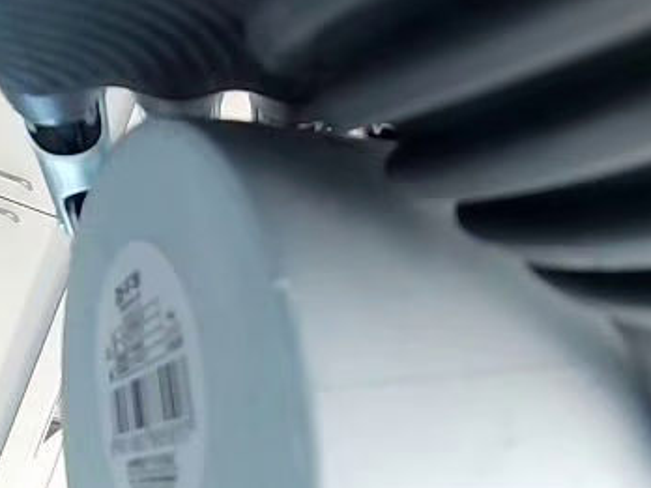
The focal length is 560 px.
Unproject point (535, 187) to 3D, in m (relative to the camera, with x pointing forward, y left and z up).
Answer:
(0.060, -0.022, 0.006)

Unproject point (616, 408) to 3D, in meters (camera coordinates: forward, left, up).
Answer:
(0.072, -0.036, -0.020)

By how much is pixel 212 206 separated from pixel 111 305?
33 millimetres

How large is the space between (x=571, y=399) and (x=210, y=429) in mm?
43

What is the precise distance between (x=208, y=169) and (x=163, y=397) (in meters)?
0.03

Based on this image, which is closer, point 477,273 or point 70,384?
point 477,273

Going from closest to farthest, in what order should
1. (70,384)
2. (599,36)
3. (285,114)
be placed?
(599,36) → (285,114) → (70,384)

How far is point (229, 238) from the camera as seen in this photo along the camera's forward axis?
2.61 inches

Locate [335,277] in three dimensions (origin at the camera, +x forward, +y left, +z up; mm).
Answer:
(62, -1, -4)

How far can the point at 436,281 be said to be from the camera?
0.07 m

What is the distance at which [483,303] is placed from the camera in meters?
0.07

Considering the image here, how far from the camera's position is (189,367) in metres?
0.07

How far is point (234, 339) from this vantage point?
2.52 inches

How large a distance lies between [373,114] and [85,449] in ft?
0.25

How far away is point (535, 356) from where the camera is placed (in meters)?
0.07

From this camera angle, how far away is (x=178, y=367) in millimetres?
73

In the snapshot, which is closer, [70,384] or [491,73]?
[491,73]

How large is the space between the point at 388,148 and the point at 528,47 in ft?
0.10

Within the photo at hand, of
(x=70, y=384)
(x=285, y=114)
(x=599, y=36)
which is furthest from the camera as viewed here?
(x=70, y=384)

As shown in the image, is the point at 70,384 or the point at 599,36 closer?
the point at 599,36

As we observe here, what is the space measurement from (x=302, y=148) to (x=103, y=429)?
0.185ft

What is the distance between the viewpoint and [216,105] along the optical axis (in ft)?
0.29

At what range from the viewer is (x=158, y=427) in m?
0.08
